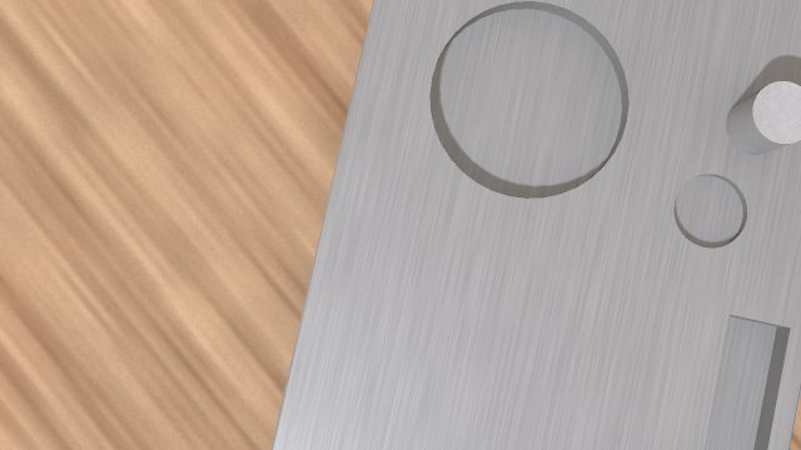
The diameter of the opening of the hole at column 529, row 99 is 5.2 cm.
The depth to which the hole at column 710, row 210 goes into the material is 0.3 cm.
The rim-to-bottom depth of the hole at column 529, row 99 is 0.7 cm.
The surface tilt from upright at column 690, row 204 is 90 degrees.
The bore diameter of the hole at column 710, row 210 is 1.9 cm.
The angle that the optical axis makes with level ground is 85 degrees.
